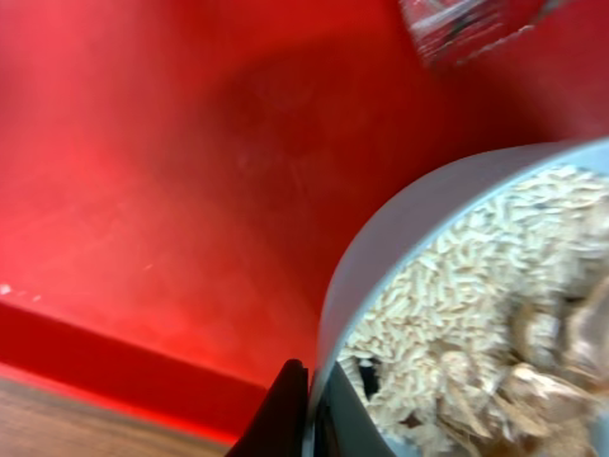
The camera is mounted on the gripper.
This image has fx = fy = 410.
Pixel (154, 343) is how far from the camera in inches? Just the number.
5.4
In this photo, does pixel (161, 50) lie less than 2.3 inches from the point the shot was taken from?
No.
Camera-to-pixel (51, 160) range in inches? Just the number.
4.6
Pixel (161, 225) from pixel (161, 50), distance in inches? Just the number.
1.9
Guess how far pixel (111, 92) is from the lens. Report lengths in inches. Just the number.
4.3
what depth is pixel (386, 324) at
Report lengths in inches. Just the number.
4.7
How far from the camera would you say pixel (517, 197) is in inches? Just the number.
4.3
